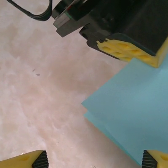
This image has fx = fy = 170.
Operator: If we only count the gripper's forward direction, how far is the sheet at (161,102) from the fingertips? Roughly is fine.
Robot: Around 9 cm
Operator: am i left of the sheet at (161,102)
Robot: Yes
